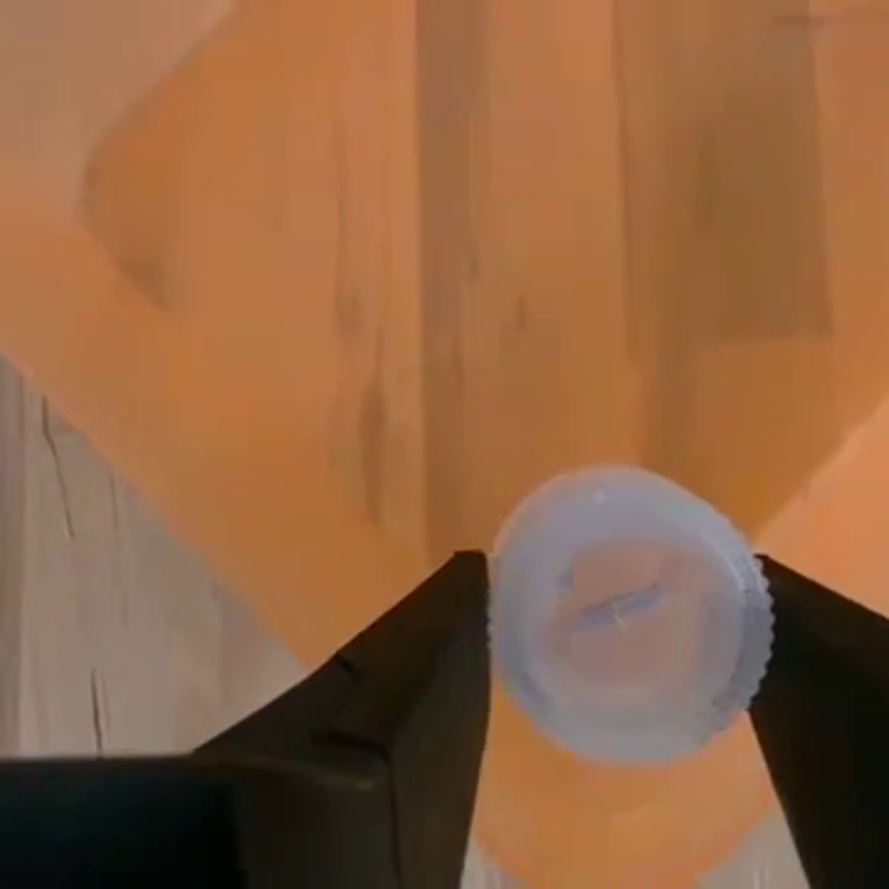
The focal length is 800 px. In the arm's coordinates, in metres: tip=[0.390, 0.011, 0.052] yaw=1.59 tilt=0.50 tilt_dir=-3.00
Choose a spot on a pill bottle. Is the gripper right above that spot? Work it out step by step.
Pill bottle: at (623, 613)
Going straight down, the gripper lands at: (622, 581)
Gap right in the image ≈ 0.000 m
Gap up in the image ≈ -0.003 m
Image right, in the arm's axes = (cos(yaw), sin(yaw)) = (cos(1.59), sin(1.59)) = (-0.019, 1.000)
Image up, in the arm's axes = (-sin(yaw), cos(yaw)) = (-1.000, -0.019)
Move = gap right * image right + gap up * image up = 0.000 * (-0.019, 1.000) + (-0.003) * (-1.000, -0.019) = (0.003, 0.000) m
Goal = tip + move = (0.390, 0.011) + (0.003, 0.000) = (0.393, 0.011) m
Length of the move = sqrt(0.003^2 + 0.000^2) = 0.003 m
Lined up (within 0.02 m)? 0.003 < 0.02, so yes
